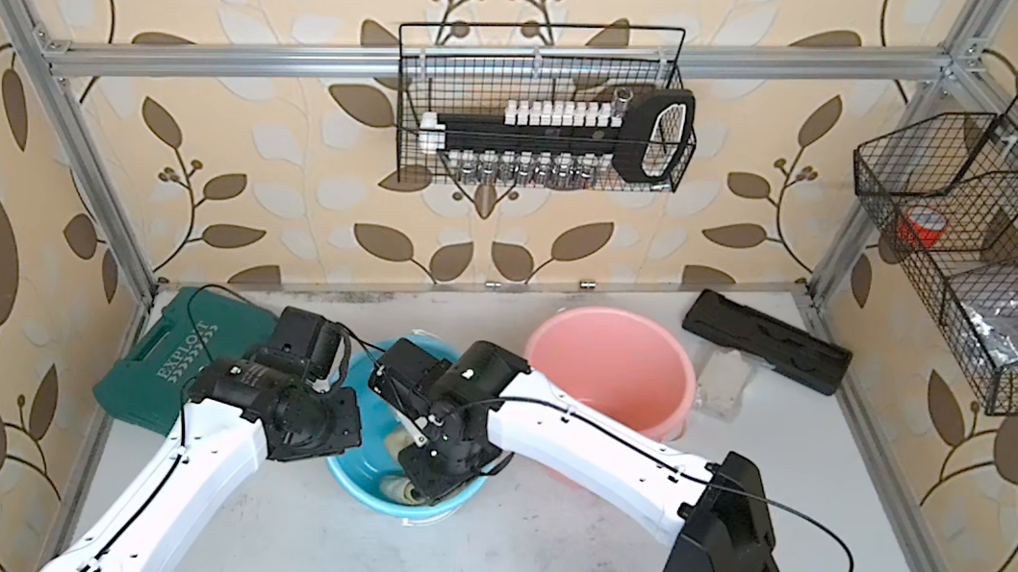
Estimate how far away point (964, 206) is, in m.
0.882
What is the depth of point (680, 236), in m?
1.186
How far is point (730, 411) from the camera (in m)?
1.046
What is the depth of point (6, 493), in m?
0.889
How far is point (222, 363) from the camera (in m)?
0.584
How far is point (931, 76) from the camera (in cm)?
94.0
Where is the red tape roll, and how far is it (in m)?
(914, 222), 0.886 m
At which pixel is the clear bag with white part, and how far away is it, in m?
(722, 389), 1.051 m
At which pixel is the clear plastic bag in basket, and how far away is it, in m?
(1009, 332), 0.733 m
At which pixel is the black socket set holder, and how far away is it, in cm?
(646, 133), 84.6 cm
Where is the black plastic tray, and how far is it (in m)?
(818, 364), 1.092 m
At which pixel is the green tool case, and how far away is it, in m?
(196, 329), 1.099 m
